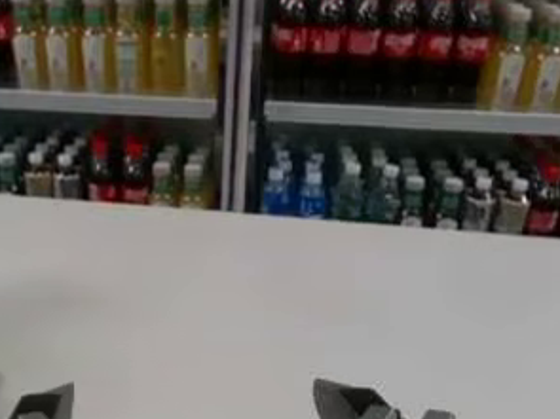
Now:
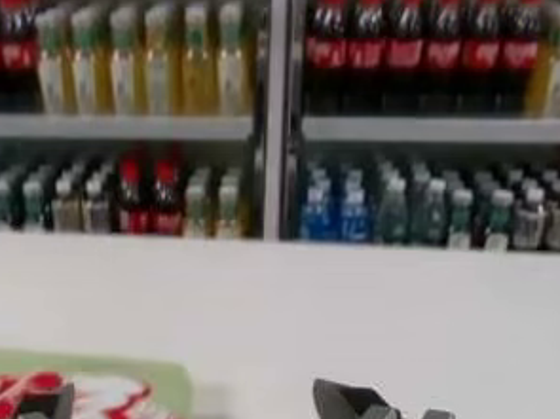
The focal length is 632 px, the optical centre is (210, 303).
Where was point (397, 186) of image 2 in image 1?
[354, 170]
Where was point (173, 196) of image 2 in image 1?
[141, 170]
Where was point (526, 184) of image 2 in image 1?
[477, 173]
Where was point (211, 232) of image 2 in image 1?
[177, 205]
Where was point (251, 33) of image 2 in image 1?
[217, 16]
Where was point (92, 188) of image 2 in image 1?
[63, 160]
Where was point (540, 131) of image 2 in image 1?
[489, 122]
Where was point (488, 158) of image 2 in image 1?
[446, 146]
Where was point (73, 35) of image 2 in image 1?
[46, 10]
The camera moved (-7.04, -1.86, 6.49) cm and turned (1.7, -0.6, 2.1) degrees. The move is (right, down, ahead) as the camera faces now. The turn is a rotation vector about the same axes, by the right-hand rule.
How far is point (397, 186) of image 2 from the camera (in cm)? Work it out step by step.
Same point in image 1: (354, 170)
Lens distortion: small
Without the rotation = (354, 170) rotated by (-1.7, 0.6, -2.1) degrees = (355, 184)
Shift in x = 355 - 397 = -42 px
Pixels from centre = 355 - 210 = 145 px
Depth = (focal length × move right - pixels from centre × move ahead) / shift = (632 × (-7.04) - 145 × 6.49) / (-42) = (-4449.28 - 941.05) / (-42) = -5390.33 / (-42) = 128.3 cm
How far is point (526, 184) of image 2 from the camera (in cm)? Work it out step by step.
Same point in image 1: (477, 173)
Lens distortion: small
Without the rotation = (477, 173) rotated by (-1.7, 0.6, -2.1) degrees = (479, 182)
Shift in x = 479 - 526 = -47 px
Pixels from centre = 479 - 210 = 269 px
Depth = (focal length × move right - pixels from centre × move ahead) / shift = (632 × (-7.04) - 269 × 6.49) / (-47) = (-4449.28 - 1745.81) / (-47) = -6195.09 / (-47) = 131.8 cm
